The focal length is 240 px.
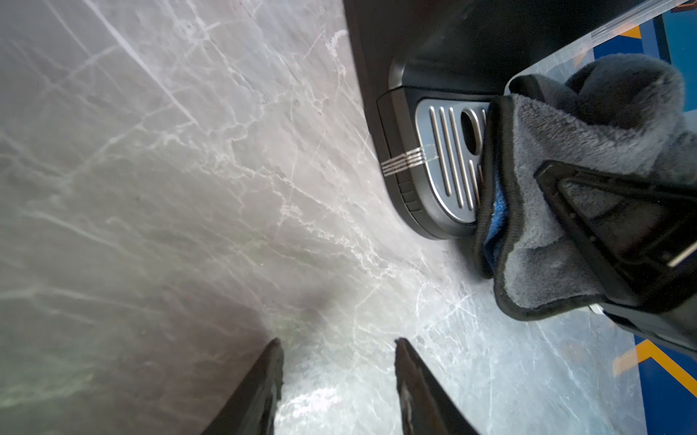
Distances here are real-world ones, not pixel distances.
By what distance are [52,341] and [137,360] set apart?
0.022m

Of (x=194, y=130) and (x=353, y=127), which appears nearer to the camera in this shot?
(x=194, y=130)

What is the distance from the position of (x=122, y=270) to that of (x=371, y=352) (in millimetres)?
113

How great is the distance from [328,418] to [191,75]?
15.1 cm

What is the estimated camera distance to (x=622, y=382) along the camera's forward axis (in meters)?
0.333

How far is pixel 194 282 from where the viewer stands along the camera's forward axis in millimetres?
91

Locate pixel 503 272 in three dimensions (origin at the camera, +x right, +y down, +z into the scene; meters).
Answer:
(0.103, 0.035, 0.155)

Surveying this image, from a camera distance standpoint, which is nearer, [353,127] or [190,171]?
[190,171]

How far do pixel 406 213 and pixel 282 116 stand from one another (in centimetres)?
8.3

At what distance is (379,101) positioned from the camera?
0.133m

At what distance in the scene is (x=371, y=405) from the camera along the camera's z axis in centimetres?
12.5

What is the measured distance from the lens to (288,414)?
0.339 ft

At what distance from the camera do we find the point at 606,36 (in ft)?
1.532

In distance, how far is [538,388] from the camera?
0.214 meters

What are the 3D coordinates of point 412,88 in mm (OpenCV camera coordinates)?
(38, -62, 129)

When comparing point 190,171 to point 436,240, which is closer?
point 190,171

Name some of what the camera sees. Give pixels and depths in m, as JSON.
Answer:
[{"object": "grey cloth", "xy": [536, 239], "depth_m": 0.150}]

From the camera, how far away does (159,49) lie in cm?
9.2
